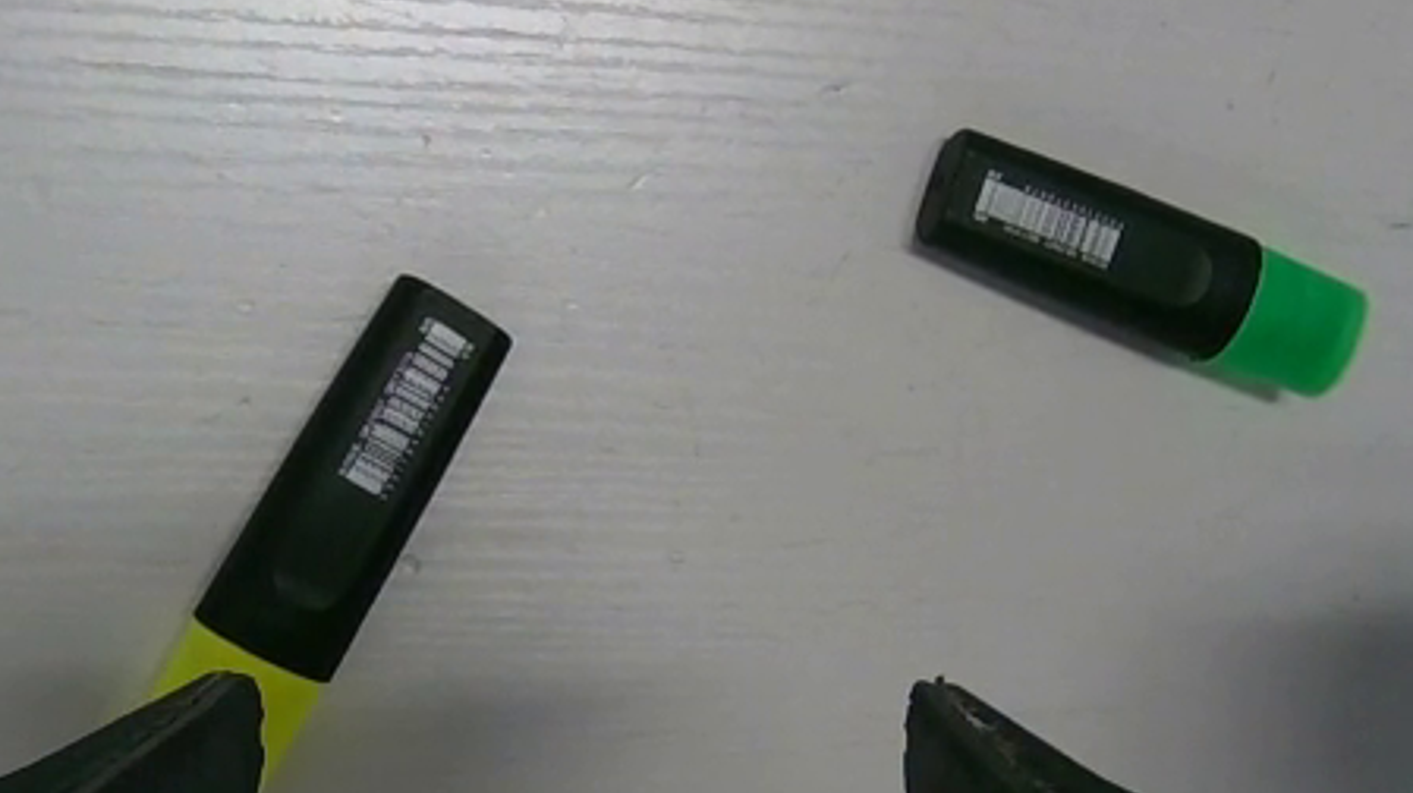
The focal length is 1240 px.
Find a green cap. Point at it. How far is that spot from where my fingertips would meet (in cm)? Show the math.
Where the fingertips would meet: pixel (577, 705), depth ~ 14.9 cm
Green cap: pixel (1307, 319), depth ~ 26.4 cm
Ahead = object depth - fingertip depth = 26.4 - 14.9 = 11.5 cm
Right of the fingertips ~ 15.3 cm
Down from the fingertips ~ -7.0 cm
Distance = sqrt(ahead**2 + right**2 + down**2) = sqrt(11.5**2 + 15.3**2 + (-7.0)**2) = 20.4 cm
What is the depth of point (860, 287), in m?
0.25
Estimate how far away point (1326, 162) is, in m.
0.28
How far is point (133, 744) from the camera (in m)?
0.12
